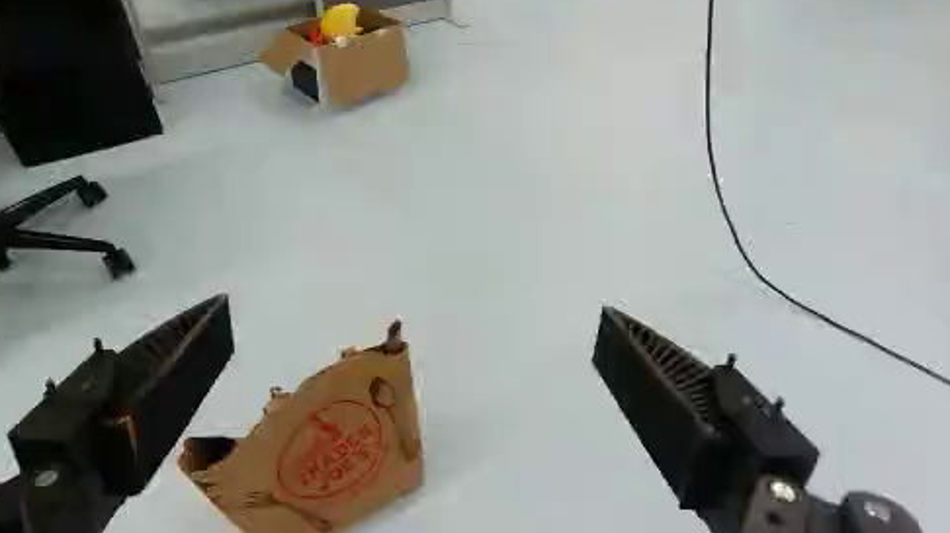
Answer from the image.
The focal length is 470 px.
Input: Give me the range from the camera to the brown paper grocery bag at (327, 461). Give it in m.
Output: approx. 0.772 m
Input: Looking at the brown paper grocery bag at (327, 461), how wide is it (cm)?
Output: approx. 33.4 cm
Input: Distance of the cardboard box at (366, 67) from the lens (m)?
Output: approx. 1.968 m
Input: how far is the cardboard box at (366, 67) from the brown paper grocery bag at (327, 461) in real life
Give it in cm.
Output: approx. 156.7 cm
